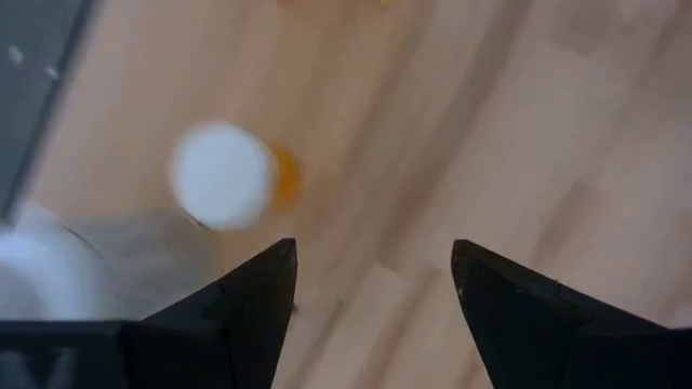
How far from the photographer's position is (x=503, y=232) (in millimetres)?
343

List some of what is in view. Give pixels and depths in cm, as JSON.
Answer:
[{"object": "white-capped orange bottle", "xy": [225, 189], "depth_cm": 14.8}]

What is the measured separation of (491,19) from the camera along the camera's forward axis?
1.088ft

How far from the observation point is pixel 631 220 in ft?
1.077

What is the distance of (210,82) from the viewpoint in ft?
1.132

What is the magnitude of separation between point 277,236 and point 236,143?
0.232 meters

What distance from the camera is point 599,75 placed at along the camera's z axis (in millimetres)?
323

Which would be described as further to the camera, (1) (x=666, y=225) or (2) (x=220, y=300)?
(1) (x=666, y=225)

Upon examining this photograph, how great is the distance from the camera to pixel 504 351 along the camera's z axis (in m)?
0.079

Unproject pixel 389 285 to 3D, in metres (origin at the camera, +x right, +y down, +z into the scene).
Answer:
(0.043, 0.090, 0.360)

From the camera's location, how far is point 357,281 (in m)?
0.363

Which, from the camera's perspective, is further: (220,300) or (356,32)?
(356,32)

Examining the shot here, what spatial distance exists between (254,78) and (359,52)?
0.108 meters

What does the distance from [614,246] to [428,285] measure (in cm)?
18.0

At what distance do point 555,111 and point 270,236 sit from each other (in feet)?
1.008

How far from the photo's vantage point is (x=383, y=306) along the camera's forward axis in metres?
0.362

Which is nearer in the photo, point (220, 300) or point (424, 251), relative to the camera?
point (220, 300)

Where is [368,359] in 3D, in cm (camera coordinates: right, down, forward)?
(2.1, 17.0, 36.8)
